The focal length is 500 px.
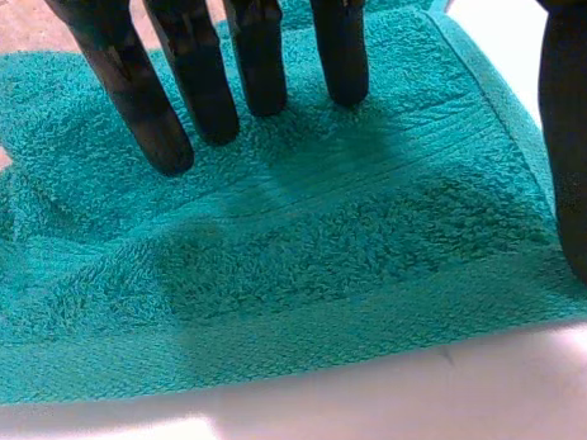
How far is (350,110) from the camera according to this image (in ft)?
0.548

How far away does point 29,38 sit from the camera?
50.3 cm

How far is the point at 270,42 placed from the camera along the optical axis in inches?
6.00

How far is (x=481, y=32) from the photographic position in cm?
22.1

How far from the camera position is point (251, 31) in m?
0.149

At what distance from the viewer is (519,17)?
218 mm
